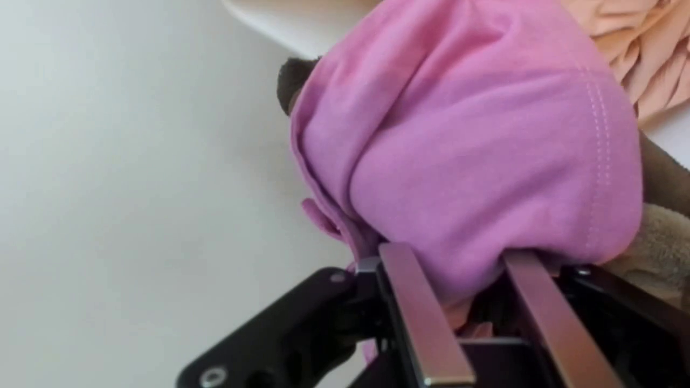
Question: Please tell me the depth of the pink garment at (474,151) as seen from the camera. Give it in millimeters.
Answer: 113 millimeters

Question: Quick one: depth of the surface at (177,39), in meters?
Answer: 0.398 meters

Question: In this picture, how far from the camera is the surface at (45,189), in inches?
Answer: 15.0 inches

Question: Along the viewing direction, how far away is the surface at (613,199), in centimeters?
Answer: 10.9 centimeters

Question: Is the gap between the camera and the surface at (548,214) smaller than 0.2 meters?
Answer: Yes

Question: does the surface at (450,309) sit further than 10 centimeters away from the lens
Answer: Yes

